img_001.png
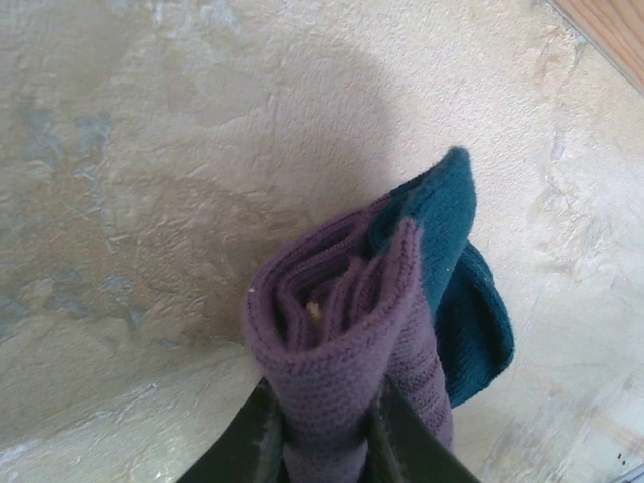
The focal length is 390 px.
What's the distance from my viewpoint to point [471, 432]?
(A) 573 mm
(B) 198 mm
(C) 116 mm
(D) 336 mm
B
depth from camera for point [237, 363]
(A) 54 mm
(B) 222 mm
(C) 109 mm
C
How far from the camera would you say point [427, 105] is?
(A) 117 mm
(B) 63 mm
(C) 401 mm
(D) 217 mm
A
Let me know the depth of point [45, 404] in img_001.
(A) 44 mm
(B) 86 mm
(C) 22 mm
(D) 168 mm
B
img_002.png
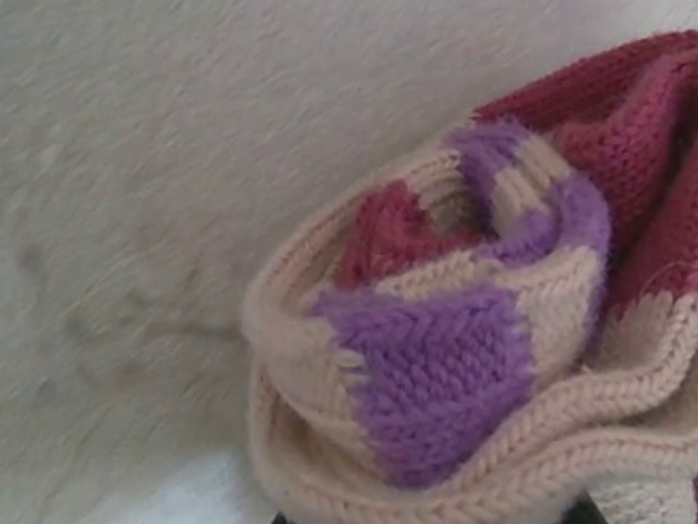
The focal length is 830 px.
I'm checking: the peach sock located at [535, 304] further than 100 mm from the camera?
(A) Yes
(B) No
B
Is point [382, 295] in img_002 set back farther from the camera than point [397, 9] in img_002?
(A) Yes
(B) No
B
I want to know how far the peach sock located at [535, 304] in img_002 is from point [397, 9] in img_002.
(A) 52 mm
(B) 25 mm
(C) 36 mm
A
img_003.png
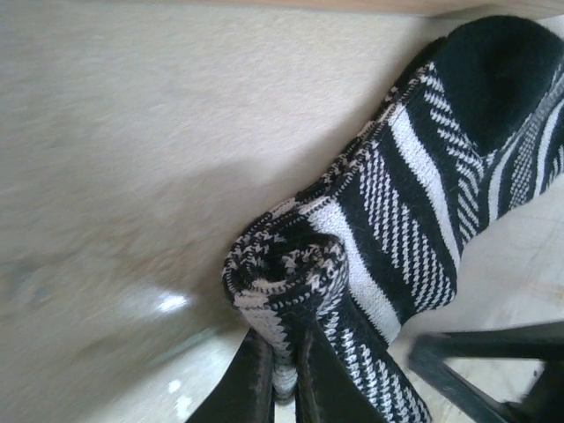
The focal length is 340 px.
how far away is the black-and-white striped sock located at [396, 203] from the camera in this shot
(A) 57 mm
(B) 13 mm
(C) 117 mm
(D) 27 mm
C
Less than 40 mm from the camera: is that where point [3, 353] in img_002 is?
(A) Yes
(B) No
B
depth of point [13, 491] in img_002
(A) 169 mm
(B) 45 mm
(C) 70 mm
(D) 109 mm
D
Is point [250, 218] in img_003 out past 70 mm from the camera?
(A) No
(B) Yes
B
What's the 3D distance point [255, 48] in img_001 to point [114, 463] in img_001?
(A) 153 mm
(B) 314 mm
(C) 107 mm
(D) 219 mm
C
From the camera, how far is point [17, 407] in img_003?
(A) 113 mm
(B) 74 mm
B
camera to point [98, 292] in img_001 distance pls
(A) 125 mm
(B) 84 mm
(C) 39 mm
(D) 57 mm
B
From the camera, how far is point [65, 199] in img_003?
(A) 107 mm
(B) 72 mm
B
